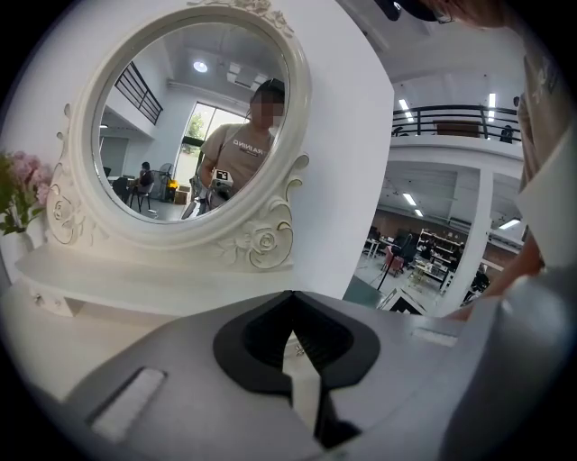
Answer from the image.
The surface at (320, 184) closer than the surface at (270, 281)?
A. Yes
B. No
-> B
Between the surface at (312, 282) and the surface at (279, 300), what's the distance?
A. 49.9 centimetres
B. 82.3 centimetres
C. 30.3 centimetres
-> A
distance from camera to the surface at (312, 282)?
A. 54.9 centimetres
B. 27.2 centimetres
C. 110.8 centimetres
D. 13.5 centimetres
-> A
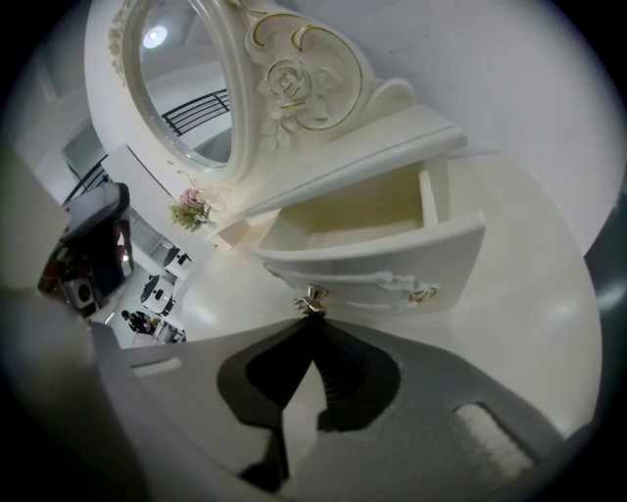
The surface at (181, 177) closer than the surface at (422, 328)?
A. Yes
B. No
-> B
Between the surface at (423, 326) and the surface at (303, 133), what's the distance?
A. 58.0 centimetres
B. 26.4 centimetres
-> B
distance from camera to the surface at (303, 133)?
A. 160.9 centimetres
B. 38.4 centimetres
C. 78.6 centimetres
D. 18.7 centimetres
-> D
